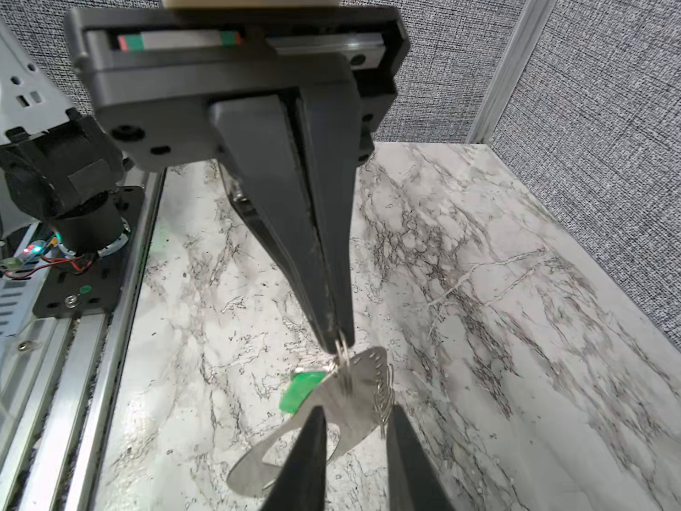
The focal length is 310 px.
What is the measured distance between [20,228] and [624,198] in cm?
90.4

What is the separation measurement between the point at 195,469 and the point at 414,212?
0.441 metres

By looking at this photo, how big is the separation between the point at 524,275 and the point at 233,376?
43.8 centimetres

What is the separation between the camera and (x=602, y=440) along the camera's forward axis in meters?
0.330

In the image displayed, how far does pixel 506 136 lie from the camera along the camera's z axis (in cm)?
73.4

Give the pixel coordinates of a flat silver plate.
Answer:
[350, 401]

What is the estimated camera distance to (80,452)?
0.276 metres

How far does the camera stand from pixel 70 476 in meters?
0.268

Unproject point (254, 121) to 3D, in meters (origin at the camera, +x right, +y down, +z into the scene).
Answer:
(-0.024, -0.036, 0.088)

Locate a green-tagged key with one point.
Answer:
[301,391]

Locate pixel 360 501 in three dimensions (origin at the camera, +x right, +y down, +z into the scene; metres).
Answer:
(0.018, 0.200, 0.273)

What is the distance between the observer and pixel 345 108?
9.8 centimetres

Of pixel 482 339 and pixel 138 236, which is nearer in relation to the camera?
pixel 482 339

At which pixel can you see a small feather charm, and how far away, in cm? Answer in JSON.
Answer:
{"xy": [382, 401], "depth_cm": 12.0}

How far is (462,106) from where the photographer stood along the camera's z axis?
749 mm

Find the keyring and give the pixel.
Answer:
(343,359)

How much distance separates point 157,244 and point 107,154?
0.132m

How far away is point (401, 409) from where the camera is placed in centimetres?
8.9

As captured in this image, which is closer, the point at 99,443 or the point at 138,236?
the point at 99,443

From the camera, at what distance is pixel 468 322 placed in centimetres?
40.6

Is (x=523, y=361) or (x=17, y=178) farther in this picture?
(x=523, y=361)
